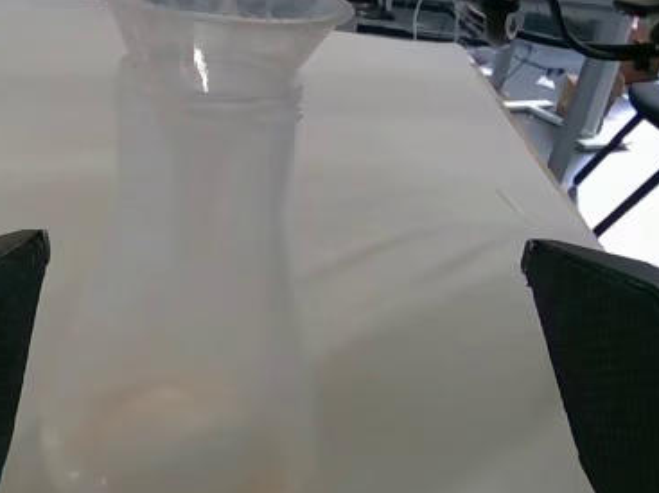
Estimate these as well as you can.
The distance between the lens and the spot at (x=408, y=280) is 13 in.
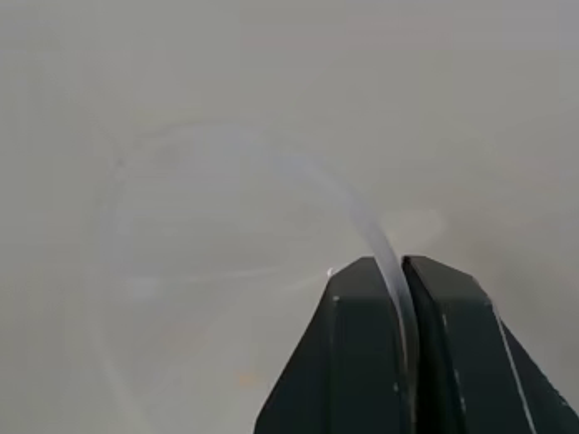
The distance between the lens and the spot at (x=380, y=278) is 3 in.
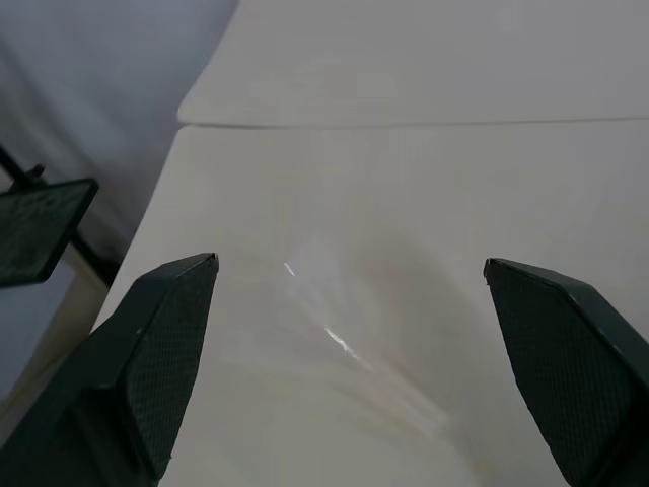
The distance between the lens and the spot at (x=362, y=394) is 5 in.
